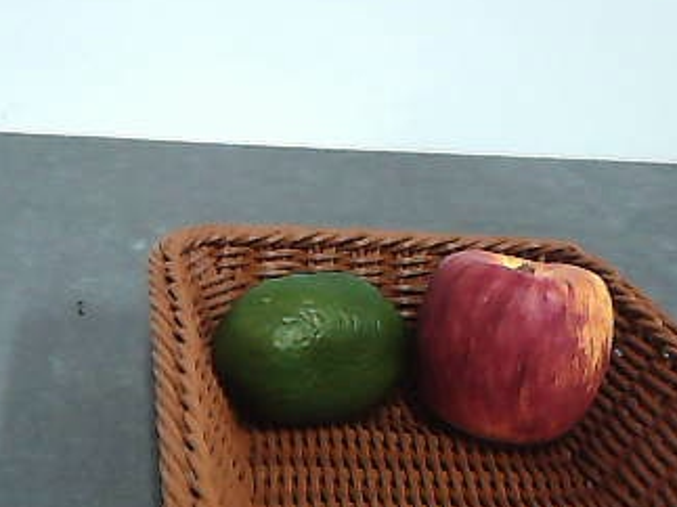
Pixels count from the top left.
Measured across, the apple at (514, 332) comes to 2.7 in.
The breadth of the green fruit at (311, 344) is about 2.9 in.
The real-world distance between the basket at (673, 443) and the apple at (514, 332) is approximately 2.6 in.
